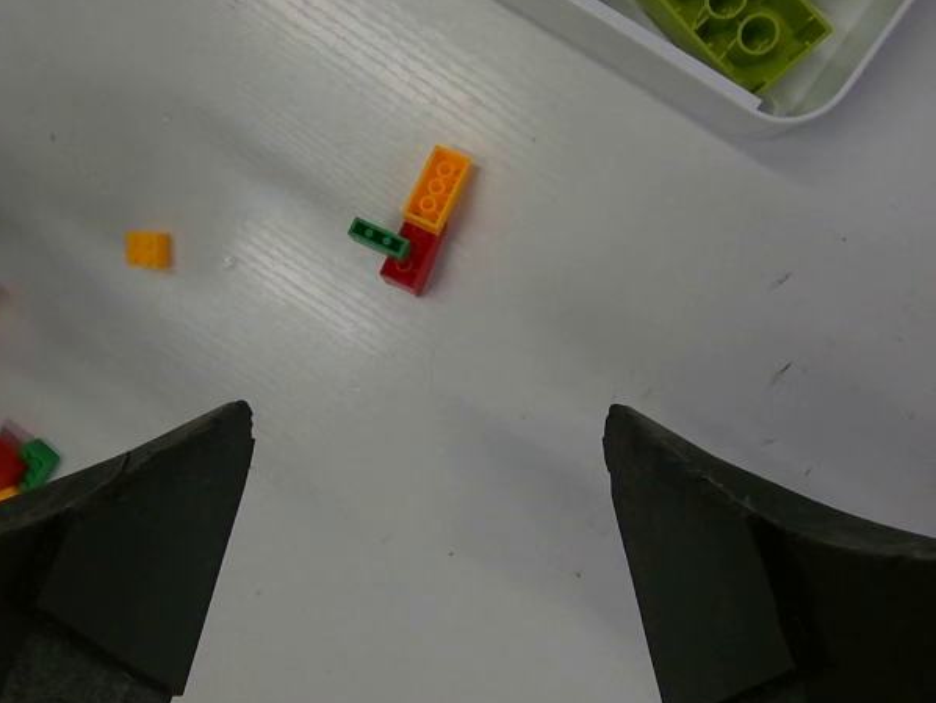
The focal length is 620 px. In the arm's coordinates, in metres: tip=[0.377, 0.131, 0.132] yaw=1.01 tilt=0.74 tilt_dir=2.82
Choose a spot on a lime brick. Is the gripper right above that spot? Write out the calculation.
Lime brick: pixel (725, 8)
Spot straight below the gripper: (497, 340)
Offset right in the picture ≈ 0.081 m
Offset up in the picture ≈ 0.122 m
Picture right, in the arm's axes = (cos(yaw), sin(yaw)) = (cos(1.01), sin(1.01)) = (0.532, 0.847)
Picture up, in the arm's axes = (-sin(yaw), cos(yaw)) = (-0.847, 0.532)
Move = offset right × picture right + offset up × picture up = 0.081 × (0.532, 0.847) + 0.122 × (-0.847, 0.532) = (-0.060, 0.134) m
New position = tip + move = (0.377, 0.131) + (-0.060, 0.134) = (0.317, 0.265) m
Distance to move = √((-0.060)² + 0.134²) = 0.147 m
Lined up (within 0.02 m)? 0.147 ≥ 0.02, so no
